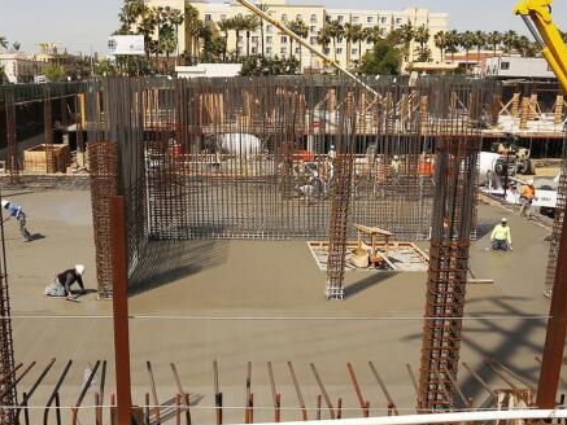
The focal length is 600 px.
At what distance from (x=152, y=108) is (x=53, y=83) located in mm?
35666

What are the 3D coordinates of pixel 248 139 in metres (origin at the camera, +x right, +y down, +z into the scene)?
(-1.80, -3.46, 28.05)

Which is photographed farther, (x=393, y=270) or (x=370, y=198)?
(x=370, y=198)

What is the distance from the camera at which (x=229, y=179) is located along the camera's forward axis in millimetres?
21609

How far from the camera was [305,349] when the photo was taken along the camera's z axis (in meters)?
11.2

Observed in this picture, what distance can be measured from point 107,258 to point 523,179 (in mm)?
24560

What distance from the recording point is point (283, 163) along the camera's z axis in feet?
69.2

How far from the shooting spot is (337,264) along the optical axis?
14415 mm

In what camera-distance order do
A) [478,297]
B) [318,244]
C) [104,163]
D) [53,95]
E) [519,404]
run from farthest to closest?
[53,95]
[318,244]
[478,297]
[104,163]
[519,404]

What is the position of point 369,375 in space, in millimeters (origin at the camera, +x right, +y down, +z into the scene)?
(1389, 2763, 10332)

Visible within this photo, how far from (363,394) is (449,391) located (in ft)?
7.06

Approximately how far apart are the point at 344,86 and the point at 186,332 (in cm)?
1001

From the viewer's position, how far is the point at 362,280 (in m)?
15.8

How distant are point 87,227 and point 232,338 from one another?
1032 cm

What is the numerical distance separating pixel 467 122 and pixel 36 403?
15.4 m

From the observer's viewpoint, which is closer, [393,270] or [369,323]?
[369,323]

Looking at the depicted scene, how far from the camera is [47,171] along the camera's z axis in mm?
28740

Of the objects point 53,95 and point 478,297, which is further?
point 53,95

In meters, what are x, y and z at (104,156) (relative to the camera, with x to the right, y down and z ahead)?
(-3.89, -1.21, 12.45)

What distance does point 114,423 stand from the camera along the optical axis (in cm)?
548

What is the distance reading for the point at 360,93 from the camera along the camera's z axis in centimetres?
1934

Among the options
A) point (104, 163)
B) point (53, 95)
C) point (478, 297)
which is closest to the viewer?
point (104, 163)

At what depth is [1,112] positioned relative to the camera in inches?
1460
